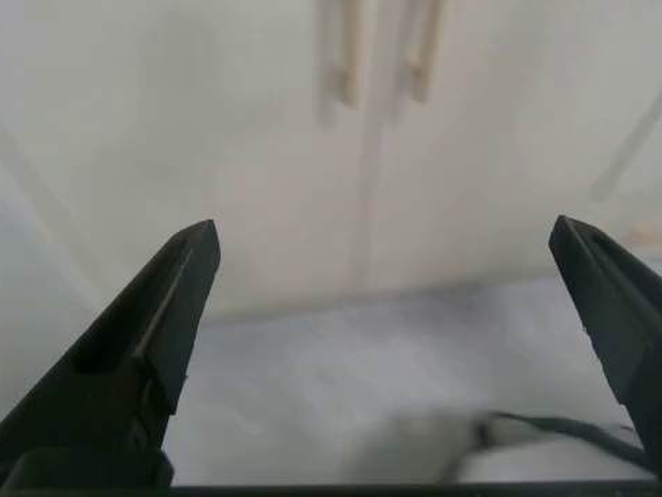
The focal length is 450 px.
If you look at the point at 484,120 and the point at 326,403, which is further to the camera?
the point at 326,403

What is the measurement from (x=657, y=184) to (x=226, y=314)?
799mm

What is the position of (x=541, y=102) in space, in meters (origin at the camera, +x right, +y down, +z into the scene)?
(0.269, -0.187, 0.568)

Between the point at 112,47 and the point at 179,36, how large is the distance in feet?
0.199

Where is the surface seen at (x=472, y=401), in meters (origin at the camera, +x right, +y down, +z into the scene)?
(0.274, 0.297, 0.863)

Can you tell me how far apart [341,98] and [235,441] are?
2.061 feet

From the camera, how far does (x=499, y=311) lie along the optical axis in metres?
0.985

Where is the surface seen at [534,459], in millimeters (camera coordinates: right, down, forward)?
(267, 277, 575)

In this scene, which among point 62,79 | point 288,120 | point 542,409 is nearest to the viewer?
point 62,79

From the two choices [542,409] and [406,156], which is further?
[542,409]

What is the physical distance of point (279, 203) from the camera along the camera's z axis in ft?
2.042

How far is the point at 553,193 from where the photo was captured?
728 millimetres

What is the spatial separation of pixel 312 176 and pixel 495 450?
435mm

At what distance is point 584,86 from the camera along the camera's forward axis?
559 millimetres

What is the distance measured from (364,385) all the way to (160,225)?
49.7 cm

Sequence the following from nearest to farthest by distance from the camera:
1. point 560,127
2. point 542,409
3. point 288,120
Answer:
point 288,120 < point 560,127 < point 542,409

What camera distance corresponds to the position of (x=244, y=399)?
0.861 metres

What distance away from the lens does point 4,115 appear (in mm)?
452

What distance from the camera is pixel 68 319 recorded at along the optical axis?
2.101 ft

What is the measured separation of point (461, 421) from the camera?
839mm

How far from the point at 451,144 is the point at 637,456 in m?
0.490

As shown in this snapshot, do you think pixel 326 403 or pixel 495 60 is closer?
pixel 495 60

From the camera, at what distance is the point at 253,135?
52.5 centimetres
